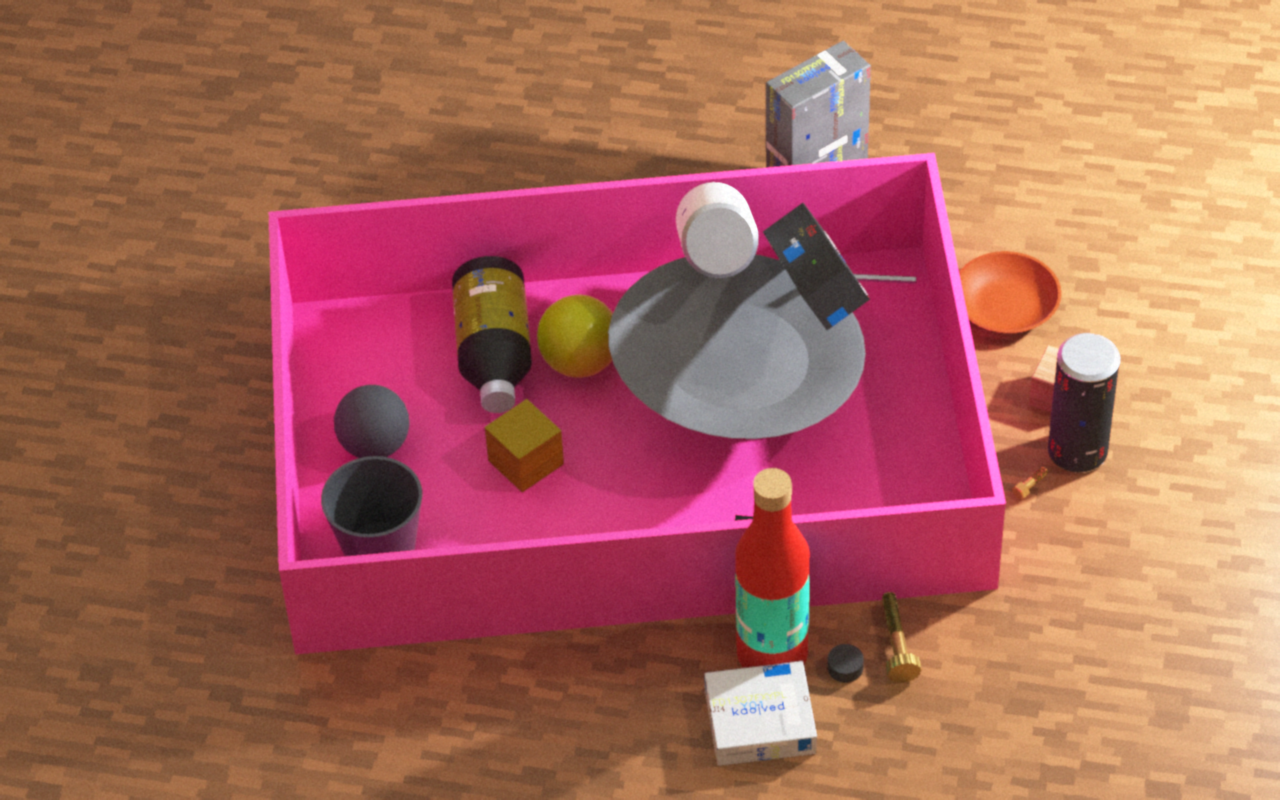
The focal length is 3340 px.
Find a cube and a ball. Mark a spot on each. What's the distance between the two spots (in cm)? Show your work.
Cube: at (524, 445), depth ≈ 289.7 cm
Ball: at (371, 421), depth ≈ 290.4 cm
Difference across the image ≈ 13.5 cm
Depth difference = 290.4 - 289.7 = 0.7 cm
Straight-line distance = √(difference across the image² + depth difference²) = √(13.5² + 0.7²) = 13.5 cm
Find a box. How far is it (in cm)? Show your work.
Pixel: (815, 266)
Edge pixels: (793, 280), (837, 251)
Span in the image = √((837 - 793)² + (280 - 251)²) = 53 px
Real span ≈ 4.5 cm
Distance from the camera = focal length × real span / span in the image = 3340 × 4.5 / 53 = 283.6 cm
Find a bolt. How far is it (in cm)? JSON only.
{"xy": [901, 659], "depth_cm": 276.9}
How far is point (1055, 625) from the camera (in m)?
2.821
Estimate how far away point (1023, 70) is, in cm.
323.7
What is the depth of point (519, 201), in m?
2.995
